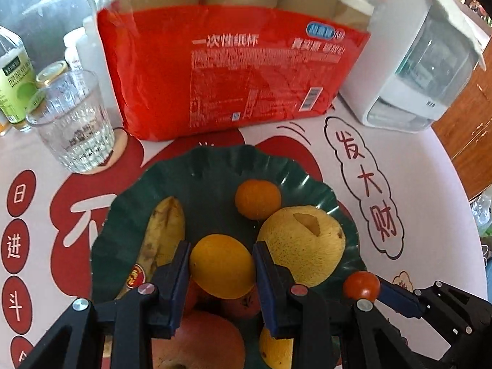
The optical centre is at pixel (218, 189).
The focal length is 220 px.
In centimetres, what is the displacement from the camera's optical center to the apple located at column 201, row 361? Use the axes x right, y down, z forward.
Answer:
-1.0, 9.6, 9.9
